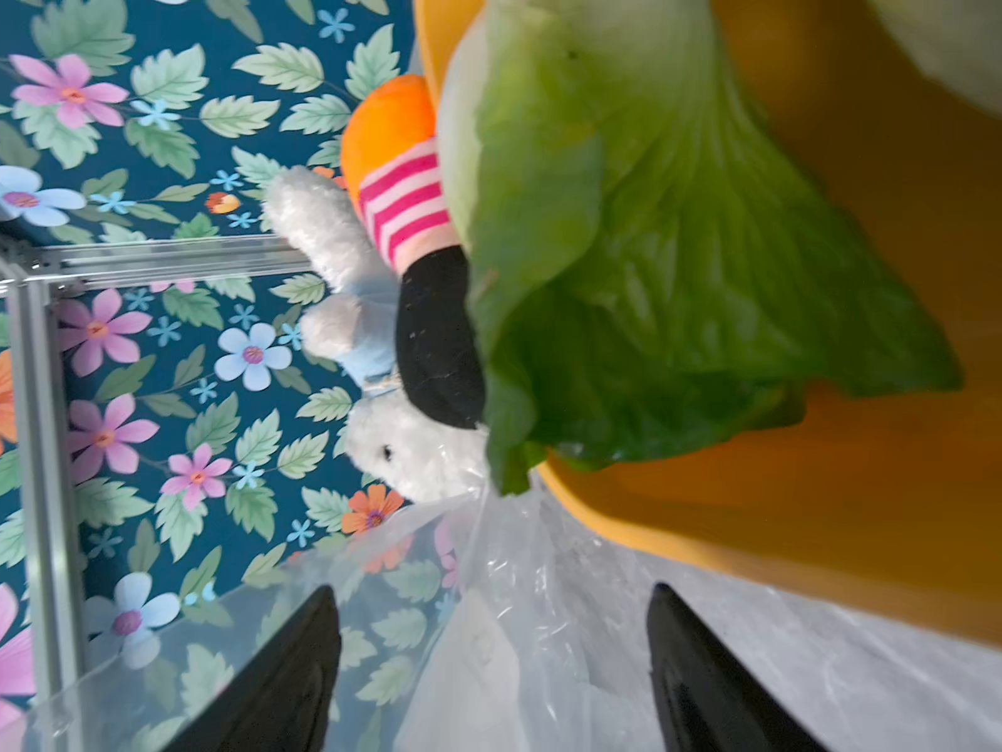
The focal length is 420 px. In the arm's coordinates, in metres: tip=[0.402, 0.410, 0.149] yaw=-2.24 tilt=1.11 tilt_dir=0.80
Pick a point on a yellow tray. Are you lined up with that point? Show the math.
Yellow tray: pixel (768, 518)
Going straight down, the gripper lands at: (667, 523)
Error right in the image ≈ 0.018 m
Error up in the image ≈ 0.011 m
Image right, in the arm's axes = (cos(yaw), sin(yaw)) = (cos(-2.24), sin(-2.24)) = (-0.620, -0.784)
Image up, in the arm's axes = (-sin(yaw), cos(yaw)) = (0.784, -0.620)
Move = error right × image right + error up × image up = 0.018 × (-0.620, -0.784) + 0.011 × (0.784, -0.620) = (-0.003, -0.021) m
Target = tip + move = (0.402, 0.410) + (-0.003, -0.021) = (0.399, 0.389) m
Distance to move = √((-0.003)² + (-0.021)²) = 0.021 m
Lined up (within 0.02 m)? 0.021 ≥ 0.02, so no
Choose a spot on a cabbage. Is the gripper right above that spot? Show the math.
Cabbage: pixel (676, 286)
Going straight down, the gripper lands at: (667, 523)
Error right in the image ≈ 0.006 m
Error up in the image ≈ 0.066 m
Image right, in the arm's axes = (cos(yaw), sin(yaw)) = (cos(-2.24), sin(-2.24)) = (-0.620, -0.784)
Image up, in the arm's axes = (-sin(yaw), cos(yaw)) = (0.784, -0.620)
Move = error right × image right + error up × image up = 0.006 × (-0.620, -0.784) + 0.066 × (0.784, -0.620) = (0.048, -0.046) m
Target = tip + move = (0.402, 0.410) + (0.048, -0.046) = (0.450, 0.364) m
Distance to move = √(0.048² + (-0.046)²) = 0.066 m
Lined up (within 0.02 m)? 0.066 ≥ 0.02, so no
